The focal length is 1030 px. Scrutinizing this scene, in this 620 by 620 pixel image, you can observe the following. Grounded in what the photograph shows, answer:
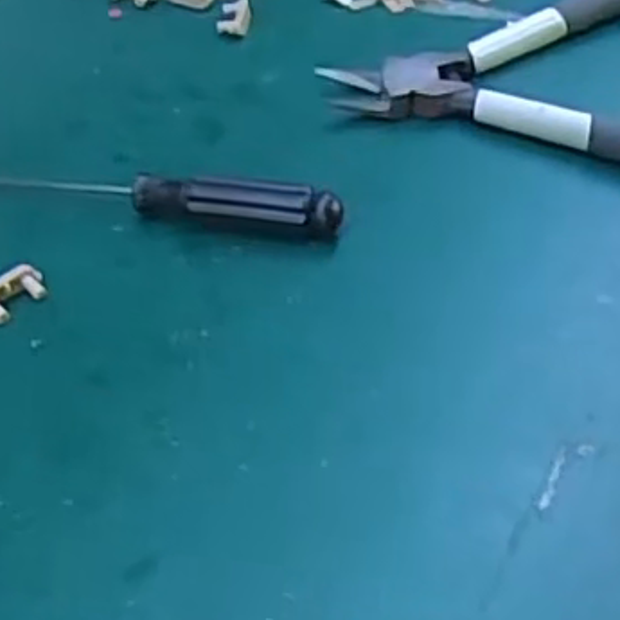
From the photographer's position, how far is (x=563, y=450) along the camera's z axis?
0.774 feet

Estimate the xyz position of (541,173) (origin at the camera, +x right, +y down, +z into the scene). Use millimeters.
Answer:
(70, -41, 311)

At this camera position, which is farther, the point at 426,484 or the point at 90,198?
the point at 90,198

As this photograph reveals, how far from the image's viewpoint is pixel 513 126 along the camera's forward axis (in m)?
0.321

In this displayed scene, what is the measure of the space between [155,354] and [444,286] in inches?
3.19

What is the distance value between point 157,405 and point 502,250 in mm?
107

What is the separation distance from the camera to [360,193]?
0.310 metres

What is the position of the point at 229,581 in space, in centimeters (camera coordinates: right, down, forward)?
(-1.7, 5.8, 21.7)

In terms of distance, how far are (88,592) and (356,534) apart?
0.059 meters

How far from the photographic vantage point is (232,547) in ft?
0.732

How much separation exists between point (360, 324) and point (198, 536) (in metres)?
0.076

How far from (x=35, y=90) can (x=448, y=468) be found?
20.8cm

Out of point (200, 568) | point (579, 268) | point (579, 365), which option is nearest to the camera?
point (200, 568)

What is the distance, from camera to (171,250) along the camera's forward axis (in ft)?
0.961

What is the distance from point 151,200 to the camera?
0.299 meters

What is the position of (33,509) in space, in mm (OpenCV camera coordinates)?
(-64, 46, 234)

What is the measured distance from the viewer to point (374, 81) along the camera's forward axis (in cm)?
34.1

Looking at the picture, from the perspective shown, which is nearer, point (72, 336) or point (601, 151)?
point (72, 336)

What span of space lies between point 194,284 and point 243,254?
0.018 meters

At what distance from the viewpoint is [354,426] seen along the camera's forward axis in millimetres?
247

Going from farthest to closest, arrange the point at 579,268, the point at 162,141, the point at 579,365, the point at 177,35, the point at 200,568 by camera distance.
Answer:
the point at 177,35
the point at 162,141
the point at 579,268
the point at 579,365
the point at 200,568

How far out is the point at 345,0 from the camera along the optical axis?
0.387 metres

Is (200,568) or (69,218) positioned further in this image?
(69,218)
